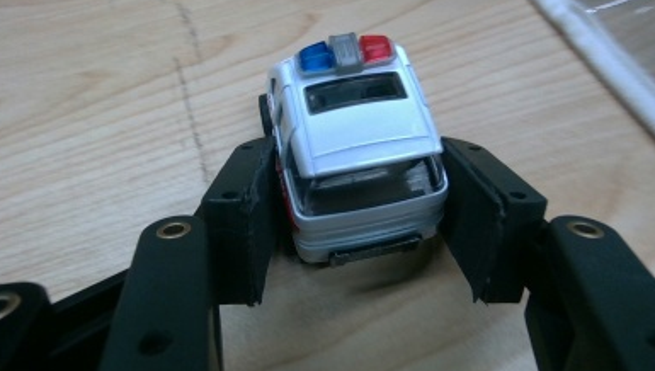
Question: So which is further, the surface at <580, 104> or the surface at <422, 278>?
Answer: the surface at <580, 104>

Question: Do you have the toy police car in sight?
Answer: yes

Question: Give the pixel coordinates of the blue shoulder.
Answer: no blue shoulder in this image

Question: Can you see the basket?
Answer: no

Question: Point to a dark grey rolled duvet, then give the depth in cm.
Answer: no dark grey rolled duvet visible

